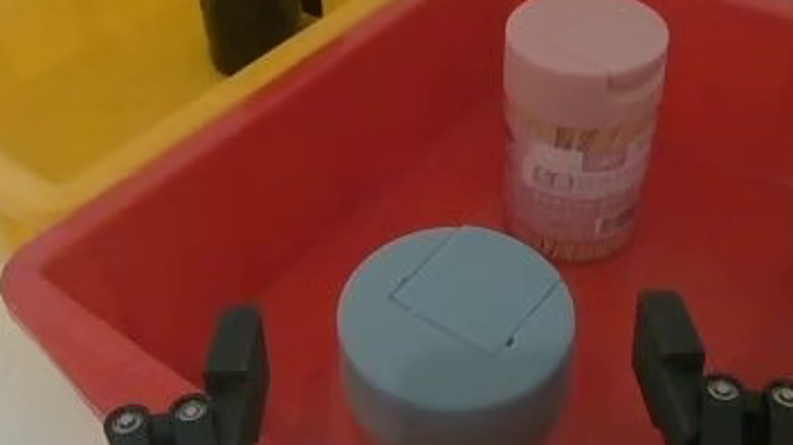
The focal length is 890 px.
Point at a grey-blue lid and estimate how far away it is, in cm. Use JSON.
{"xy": [452, 318], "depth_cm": 17.9}
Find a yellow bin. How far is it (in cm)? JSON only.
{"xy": [14, 70], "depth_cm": 39.5}
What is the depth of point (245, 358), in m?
0.158
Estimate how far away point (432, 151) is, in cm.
35.3
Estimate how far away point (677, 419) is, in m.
0.149
